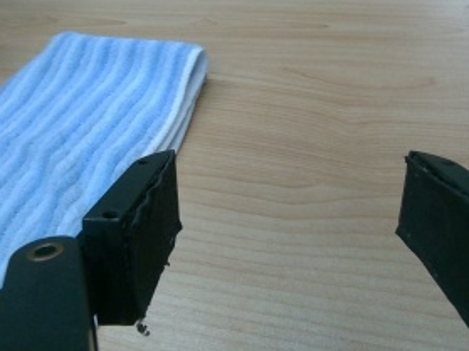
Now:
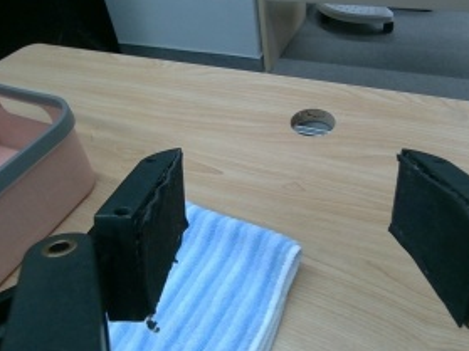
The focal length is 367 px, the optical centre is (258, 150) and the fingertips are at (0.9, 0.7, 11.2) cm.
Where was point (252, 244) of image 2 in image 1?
[152, 56]
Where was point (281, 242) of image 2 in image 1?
[182, 46]
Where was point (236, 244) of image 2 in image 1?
[133, 63]
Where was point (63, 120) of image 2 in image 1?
out of view
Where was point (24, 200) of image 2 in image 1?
out of view
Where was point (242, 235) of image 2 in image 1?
[140, 51]
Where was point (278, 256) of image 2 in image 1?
[179, 59]
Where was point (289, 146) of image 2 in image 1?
out of view
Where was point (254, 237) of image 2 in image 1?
[153, 49]
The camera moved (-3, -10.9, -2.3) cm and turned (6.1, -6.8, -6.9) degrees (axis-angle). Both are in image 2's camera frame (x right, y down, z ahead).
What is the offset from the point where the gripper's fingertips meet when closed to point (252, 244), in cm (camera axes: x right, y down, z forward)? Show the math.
Same point in image 1: (152, 56)
Lens distortion: small
Corrected for the turn = (152, 56) rotated by (-6.1, 6.8, 6.9) degrees = (209, 90)
Shift in y = 90 - 244 = -154 px
Pixels from centre = 90 - 150 = -60 px
Depth = (focal length * move down - pixels from centre * move ahead) / shift = (367 * (-10.9) - (-60) * (-2.3)) / (-154) = (-4000.3 - 138) / (-154) = -4138.3 / (-154) = 26.9 cm
Right of the camera = (x - centre x) * depth / focal length = (252 - 258) * 26.9 / 367 = -0.4 cm
Down from the camera = (y - centre y) * depth / focal length = (244 - 150) * 26.9 / 367 = 6.9 cm
From the fingertips = (right, down, depth) - fingertips = (-0.4, 6.9, 26.9) - (0.9, 0.7, 11.2) = (-1.3, 6.2, 15.7) cm
Would closing now pinch that exact spot? no
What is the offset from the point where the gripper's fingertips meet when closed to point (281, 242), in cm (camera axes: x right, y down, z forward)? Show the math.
Same point in image 1: (182, 46)
Lens distortion: small
Corrected for the turn = (182, 46) rotated by (-6.1, 6.8, 6.9) degrees = (238, 83)
Shift in y = 83 - 242 = -159 px
Pixels from centre = 83 - 150 = -67 px
Depth = (focal length * move down - pixels from centre * move ahead) / shift = (367 * (-10.9) - (-67) * (-2.3)) / (-159) = (-4000.3 - 154.1) / (-159) = -4154.4 / (-159) = 26.1 cm
Right of the camera = (x - centre x) * depth / focal length = (281 - 258) * 26.1 / 367 = 1.6 cm
Down from the camera = (y - centre y) * depth / focal length = (242 - 150) * 26.1 / 367 = 6.5 cm
From the fingertips = (right, down, depth) - fingertips = (1.6, 6.5, 26.1) - (0.9, 0.7, 11.2) = (0.7, 5.8, 14.9) cm
Would closing now pinch that exact spot? no
